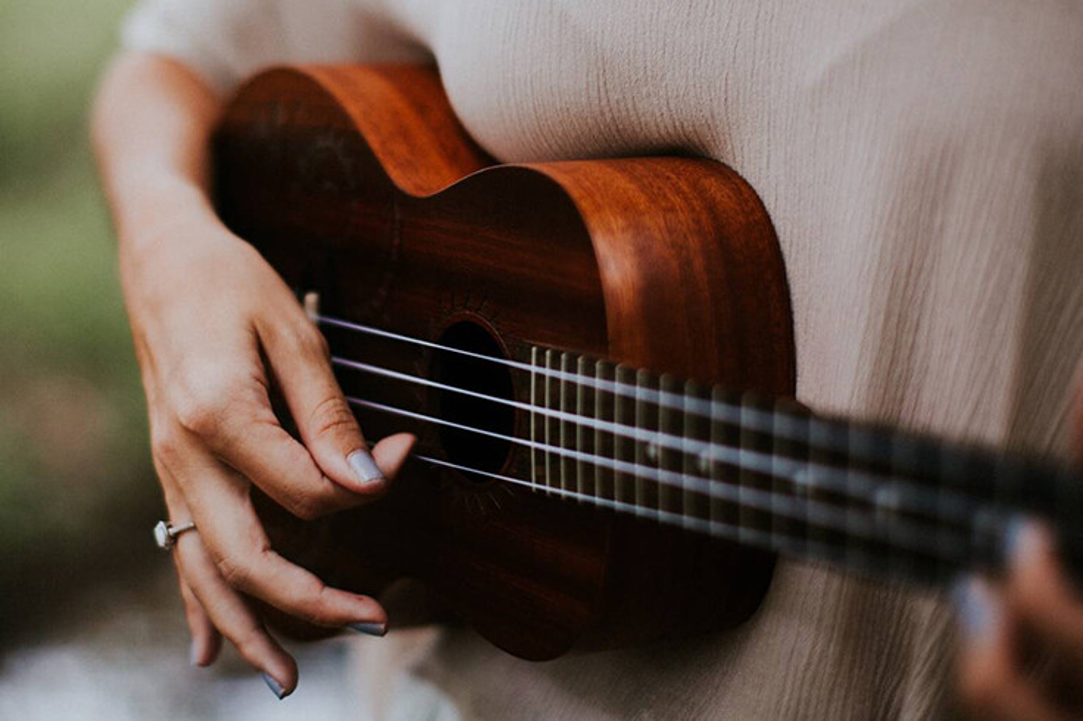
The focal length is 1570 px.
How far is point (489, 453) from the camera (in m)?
0.738
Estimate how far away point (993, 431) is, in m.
0.566
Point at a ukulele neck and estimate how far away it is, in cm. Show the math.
Pixel: (776, 473)
Opposite edges: (528, 420), (1076, 517)
Span in pixels = sqrt((1076 - 528)^2 + (517 - 420)^2) = 557 px
True span: about 19.5 cm
Depth = focal length * true span / span in pixels = 1570 * 19.5 / 557 = 55.0 cm
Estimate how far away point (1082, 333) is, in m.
0.561
